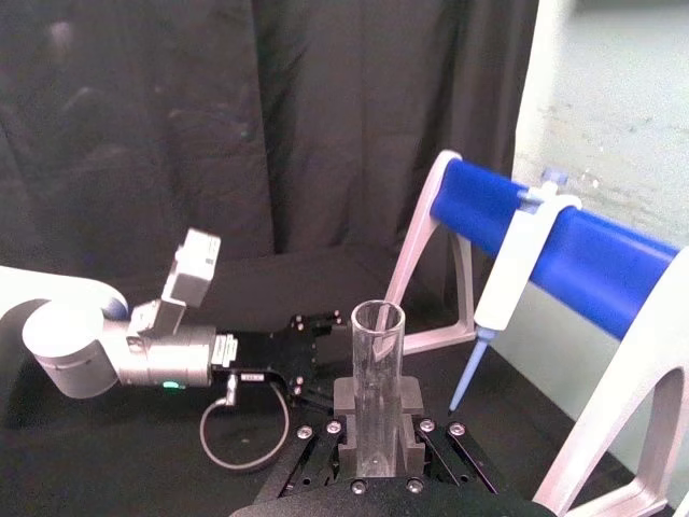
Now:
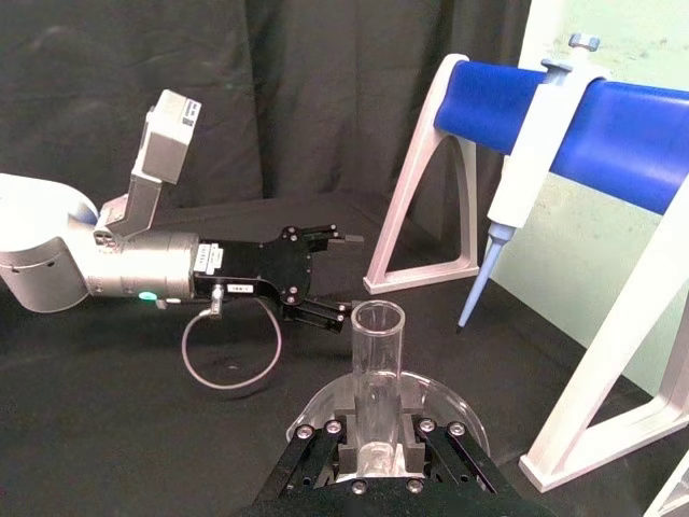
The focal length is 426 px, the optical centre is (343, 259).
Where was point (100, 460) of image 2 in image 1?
out of view
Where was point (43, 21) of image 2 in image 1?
[80, 108]
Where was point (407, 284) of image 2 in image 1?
[409, 350]
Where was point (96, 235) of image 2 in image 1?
[128, 338]
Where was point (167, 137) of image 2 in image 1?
[192, 275]
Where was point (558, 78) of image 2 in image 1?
[531, 208]
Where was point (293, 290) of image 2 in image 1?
[299, 380]
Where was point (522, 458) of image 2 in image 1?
out of view
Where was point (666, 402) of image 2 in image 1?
[643, 487]
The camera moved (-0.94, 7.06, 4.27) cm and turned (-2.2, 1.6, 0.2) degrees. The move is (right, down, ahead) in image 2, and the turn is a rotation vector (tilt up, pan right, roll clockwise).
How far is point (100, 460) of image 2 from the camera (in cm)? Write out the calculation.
In image 1: out of view, so can't triangulate
Depth ≈ 31.8 cm
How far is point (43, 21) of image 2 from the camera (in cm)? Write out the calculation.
In image 1: (80, 108)
Lens distortion: small
With the camera's turn undone = (80, 108) rotated by (2.2, -1.6, -0.2) degrees = (59, 87)
Parallax in y = 87 - 21 = 66 px
Pixels from centre = 87 - 259 = -172 px
Depth = (focal length * move down - pixels from centre * move ahead) / parallax = (426 * 7.06 - (-172) * 4.27) / 66 = (3007.56 - (-734.44)) / 66 = 3742 / 66 = 56.7 cm
